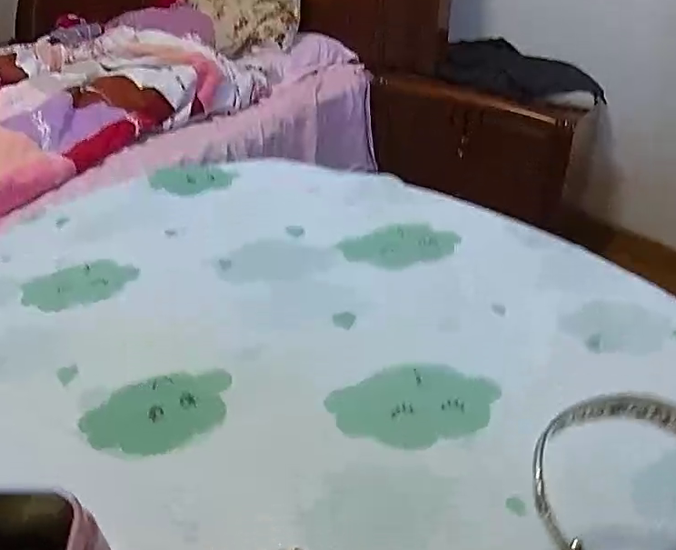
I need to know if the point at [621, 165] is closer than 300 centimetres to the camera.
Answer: yes
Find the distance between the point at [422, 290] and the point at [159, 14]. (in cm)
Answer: It comes to 144.0 centimetres.
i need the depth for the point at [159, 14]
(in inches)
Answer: Its depth is about 54.9 inches.
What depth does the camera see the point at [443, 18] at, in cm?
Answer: I'd estimate 141.1 centimetres.
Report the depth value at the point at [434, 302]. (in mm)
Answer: It's 280 millimetres away.
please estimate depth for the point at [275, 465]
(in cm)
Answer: Estimated at 19.7 centimetres.
